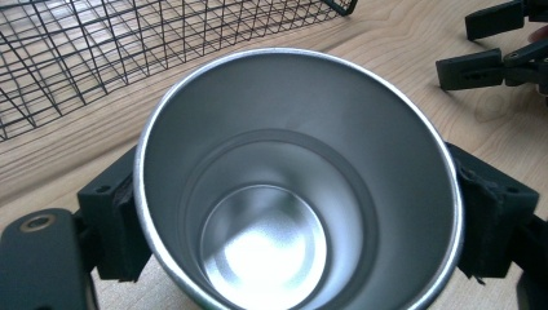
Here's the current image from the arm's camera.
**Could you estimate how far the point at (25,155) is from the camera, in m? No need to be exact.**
0.14 metres

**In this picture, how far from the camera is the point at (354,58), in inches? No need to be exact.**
9 inches

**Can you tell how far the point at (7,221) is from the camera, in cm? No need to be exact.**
13 centimetres

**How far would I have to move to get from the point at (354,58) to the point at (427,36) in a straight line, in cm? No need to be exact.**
9 centimetres

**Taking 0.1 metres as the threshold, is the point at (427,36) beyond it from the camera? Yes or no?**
yes

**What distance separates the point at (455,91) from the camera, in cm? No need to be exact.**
22 centimetres

